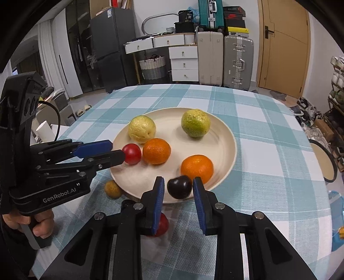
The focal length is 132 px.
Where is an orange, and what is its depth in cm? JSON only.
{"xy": [197, 167], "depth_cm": 15.1}
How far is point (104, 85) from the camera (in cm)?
236.0
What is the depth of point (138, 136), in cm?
20.6
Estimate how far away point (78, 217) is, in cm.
13.7
